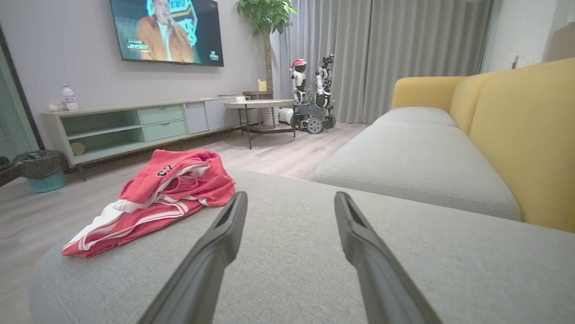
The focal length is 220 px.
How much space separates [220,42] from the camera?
8.997 ft

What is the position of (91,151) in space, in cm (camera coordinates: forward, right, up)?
(171.3, -156.4, 23.0)

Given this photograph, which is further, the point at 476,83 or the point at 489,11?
the point at 489,11

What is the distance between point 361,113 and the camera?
3632 millimetres

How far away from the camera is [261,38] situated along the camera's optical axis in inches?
136.83

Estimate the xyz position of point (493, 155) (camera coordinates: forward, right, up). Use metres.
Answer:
(0.816, 0.779, 0.094)

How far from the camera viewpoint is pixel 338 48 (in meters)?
3.473

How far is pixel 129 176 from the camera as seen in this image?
1.694 metres

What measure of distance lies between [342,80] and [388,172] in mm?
3414

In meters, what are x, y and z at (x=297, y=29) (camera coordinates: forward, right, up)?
(3.705, 0.151, 2.551)

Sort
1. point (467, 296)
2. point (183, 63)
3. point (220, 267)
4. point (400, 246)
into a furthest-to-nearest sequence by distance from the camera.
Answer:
point (183, 63) > point (400, 246) > point (467, 296) > point (220, 267)

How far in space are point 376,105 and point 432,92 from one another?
1.159 meters

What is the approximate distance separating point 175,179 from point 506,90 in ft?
3.963

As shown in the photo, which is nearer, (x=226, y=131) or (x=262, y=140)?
(x=262, y=140)

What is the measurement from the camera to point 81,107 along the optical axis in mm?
1733

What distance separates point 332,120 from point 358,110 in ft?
2.172

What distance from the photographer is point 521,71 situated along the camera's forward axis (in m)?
0.821

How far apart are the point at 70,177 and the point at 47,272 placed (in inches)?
76.32

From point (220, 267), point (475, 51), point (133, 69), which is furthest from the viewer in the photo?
point (475, 51)

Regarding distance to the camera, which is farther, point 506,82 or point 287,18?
point 287,18

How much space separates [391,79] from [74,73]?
143.77 inches

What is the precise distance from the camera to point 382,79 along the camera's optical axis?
10.909 feet

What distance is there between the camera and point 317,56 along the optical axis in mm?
3672
